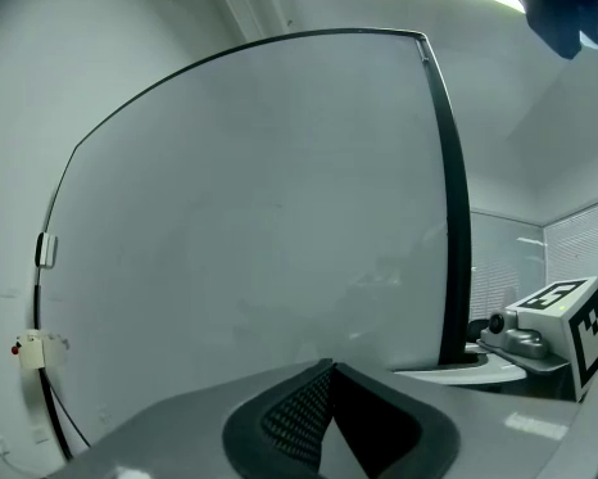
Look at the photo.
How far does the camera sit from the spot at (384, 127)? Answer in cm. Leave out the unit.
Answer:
14.4
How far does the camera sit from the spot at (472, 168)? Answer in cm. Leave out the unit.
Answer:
183.3
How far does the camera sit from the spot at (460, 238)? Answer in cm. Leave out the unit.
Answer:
10.4
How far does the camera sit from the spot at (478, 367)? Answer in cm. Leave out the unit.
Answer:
7.8
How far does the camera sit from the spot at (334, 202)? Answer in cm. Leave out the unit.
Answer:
14.3
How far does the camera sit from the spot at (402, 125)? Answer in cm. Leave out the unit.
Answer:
14.0
